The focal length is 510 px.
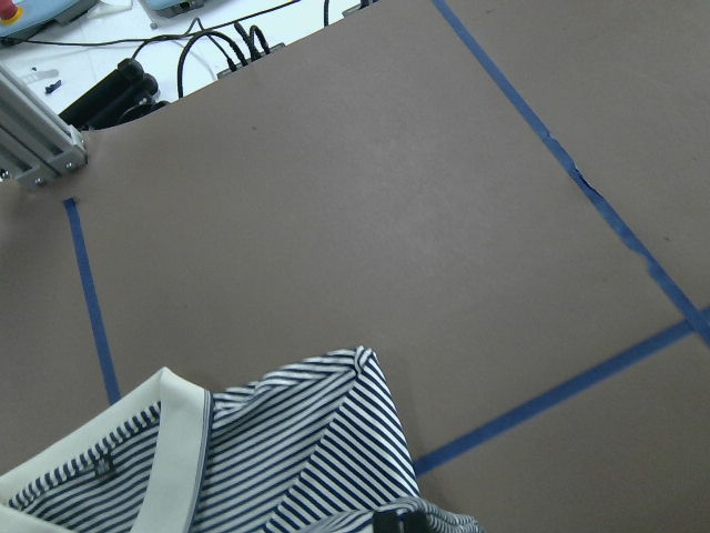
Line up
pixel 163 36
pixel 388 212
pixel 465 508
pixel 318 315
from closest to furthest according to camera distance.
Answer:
pixel 465 508 < pixel 318 315 < pixel 388 212 < pixel 163 36

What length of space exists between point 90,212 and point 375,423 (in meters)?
0.328

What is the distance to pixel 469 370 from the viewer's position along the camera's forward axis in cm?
35.4

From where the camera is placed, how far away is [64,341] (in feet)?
1.378

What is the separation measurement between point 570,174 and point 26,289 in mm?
469

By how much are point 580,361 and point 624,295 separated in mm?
58

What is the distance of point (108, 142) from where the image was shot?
50.0 cm

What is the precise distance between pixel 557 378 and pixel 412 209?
0.166 m

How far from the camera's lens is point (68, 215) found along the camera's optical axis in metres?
0.474

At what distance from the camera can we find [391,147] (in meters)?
0.444

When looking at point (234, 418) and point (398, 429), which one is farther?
point (234, 418)

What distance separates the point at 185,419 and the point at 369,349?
14.1 centimetres

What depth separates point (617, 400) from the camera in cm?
33.1

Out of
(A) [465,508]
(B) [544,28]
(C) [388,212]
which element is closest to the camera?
(A) [465,508]

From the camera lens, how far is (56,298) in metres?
0.439

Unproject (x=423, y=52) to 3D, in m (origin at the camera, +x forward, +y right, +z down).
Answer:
(0.481, 0.063, -0.199)

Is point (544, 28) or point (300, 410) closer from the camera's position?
point (300, 410)

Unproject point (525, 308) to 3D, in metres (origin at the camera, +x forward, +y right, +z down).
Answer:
(0.366, 0.120, 0.031)

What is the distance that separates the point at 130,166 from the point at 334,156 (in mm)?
198

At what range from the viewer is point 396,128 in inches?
17.76

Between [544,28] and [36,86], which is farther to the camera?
[36,86]

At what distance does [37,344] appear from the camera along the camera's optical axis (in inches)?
16.68

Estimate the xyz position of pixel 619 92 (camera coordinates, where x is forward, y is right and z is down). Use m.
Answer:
(0.426, 0.219, -0.143)
